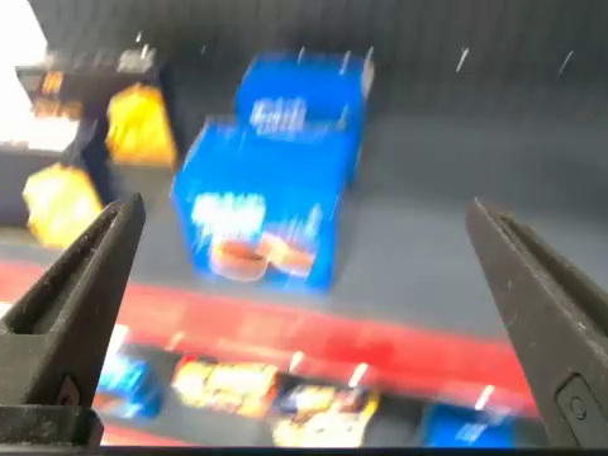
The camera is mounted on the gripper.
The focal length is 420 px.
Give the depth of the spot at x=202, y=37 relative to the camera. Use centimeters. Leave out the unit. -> 44.1
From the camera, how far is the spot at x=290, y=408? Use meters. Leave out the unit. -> 0.496
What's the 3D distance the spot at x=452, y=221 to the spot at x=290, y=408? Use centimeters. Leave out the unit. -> 29.9
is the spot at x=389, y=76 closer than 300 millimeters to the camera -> no
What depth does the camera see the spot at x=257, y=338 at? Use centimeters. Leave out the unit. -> 26.9
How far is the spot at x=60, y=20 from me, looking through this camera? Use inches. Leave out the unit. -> 17.5
